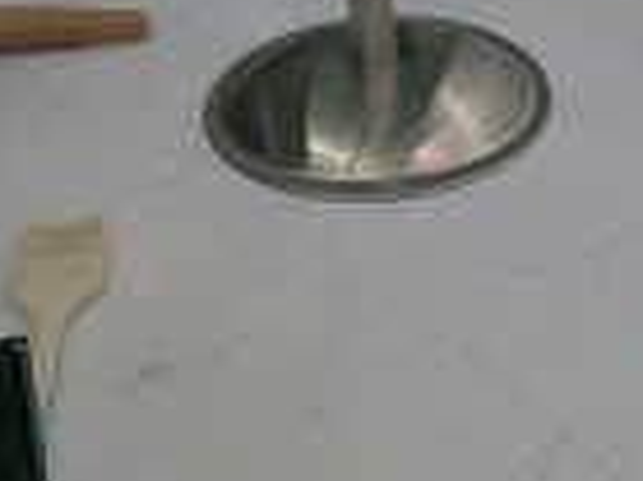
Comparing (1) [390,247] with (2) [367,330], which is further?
(1) [390,247]

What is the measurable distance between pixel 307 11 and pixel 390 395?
26.5 cm

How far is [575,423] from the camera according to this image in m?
0.286

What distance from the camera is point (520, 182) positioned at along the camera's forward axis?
0.382 metres

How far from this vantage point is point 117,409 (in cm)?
31.0

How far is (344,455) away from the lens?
286 mm

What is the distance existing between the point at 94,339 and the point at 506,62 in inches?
8.61

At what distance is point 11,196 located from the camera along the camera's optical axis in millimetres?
409

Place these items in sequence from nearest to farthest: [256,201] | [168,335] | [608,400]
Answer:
1. [608,400]
2. [168,335]
3. [256,201]

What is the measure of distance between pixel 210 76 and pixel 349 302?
0.568 ft

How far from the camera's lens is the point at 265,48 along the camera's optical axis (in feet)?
1.554

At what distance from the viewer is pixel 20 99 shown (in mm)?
468

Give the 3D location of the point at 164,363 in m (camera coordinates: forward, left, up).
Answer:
(0.324, 0.049, -0.040)

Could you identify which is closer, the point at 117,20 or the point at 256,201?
the point at 256,201

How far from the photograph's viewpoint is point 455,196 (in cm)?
38.1

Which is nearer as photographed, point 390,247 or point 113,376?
point 113,376

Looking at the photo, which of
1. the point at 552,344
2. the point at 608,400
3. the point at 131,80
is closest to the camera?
the point at 608,400

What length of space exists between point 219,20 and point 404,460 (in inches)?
11.67

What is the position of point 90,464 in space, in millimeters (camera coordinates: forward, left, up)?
(294, 66, -65)

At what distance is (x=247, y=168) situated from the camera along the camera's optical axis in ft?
1.328

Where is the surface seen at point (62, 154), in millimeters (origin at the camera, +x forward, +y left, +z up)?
(430, 105, 34)

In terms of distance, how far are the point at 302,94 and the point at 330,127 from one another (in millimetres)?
29

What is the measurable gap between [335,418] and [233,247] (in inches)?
3.67
